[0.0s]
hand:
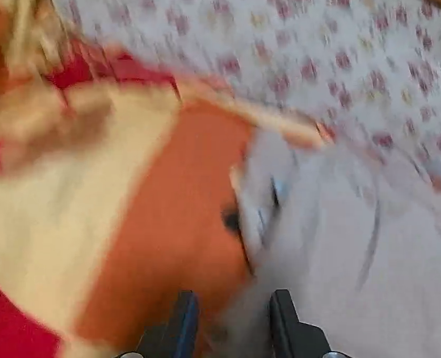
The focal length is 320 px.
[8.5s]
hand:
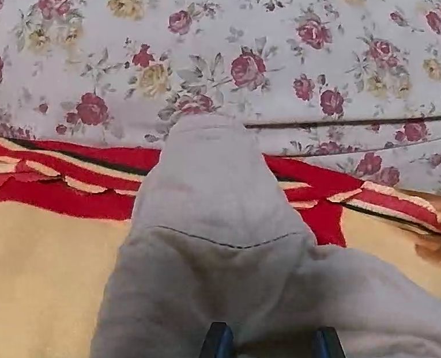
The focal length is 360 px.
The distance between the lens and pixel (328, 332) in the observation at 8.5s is 105 mm.
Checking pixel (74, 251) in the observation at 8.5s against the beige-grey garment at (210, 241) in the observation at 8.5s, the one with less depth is the beige-grey garment at (210, 241) in the observation at 8.5s.
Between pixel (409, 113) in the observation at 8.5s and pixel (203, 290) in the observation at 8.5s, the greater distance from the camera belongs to pixel (409, 113) in the observation at 8.5s.
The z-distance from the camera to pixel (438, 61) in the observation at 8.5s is 269 mm.
